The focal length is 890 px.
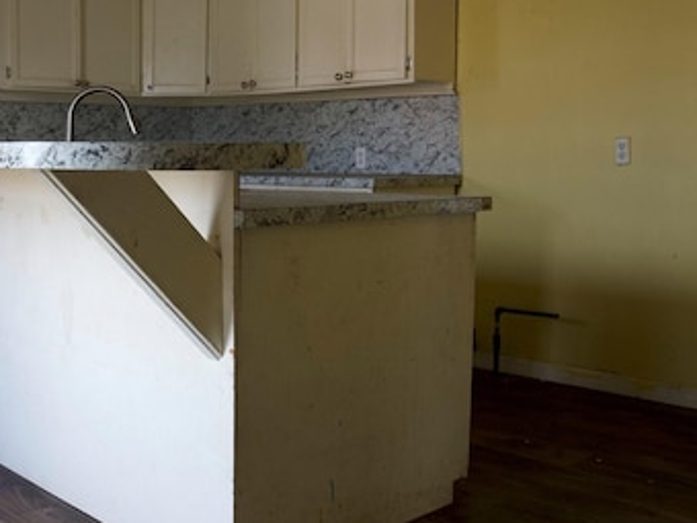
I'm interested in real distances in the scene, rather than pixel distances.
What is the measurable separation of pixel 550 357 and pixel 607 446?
100 cm

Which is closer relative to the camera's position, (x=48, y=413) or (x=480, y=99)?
(x=48, y=413)

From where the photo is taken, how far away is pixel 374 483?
235 centimetres

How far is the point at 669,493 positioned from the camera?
9.17ft

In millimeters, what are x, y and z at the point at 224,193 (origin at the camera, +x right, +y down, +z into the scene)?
(-269, -147, 1913)

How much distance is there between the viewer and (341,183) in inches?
161

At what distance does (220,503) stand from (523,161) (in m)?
2.67

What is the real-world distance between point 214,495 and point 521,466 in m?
1.28

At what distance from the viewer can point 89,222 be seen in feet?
5.69

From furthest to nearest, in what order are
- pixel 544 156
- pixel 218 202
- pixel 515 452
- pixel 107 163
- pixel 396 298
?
1. pixel 544 156
2. pixel 515 452
3. pixel 396 298
4. pixel 218 202
5. pixel 107 163

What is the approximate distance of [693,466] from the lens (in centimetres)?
305

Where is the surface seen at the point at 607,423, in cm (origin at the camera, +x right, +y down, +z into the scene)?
(97, 61, 353)

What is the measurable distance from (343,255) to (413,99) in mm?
2603

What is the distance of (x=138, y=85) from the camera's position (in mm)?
5204

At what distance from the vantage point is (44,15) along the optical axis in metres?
4.76

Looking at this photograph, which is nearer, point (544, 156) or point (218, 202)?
point (218, 202)

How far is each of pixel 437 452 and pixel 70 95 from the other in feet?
11.3

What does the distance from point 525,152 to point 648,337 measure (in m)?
0.98

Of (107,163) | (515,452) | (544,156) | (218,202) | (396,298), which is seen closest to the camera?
(107,163)

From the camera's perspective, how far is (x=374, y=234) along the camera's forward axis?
227 cm

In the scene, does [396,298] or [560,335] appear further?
[560,335]

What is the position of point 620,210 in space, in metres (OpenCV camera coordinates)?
(1.14, -0.22, 3.96)

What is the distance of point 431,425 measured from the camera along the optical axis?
2530 mm
